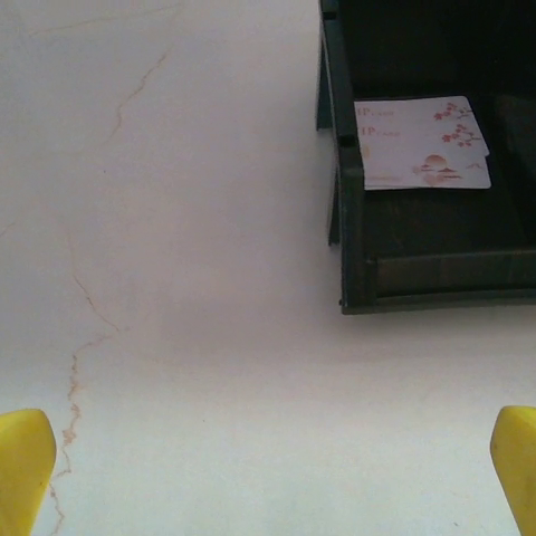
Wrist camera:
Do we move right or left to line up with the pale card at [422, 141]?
right
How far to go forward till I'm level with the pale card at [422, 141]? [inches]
8.3
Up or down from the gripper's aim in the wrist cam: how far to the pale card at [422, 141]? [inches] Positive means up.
+1.0
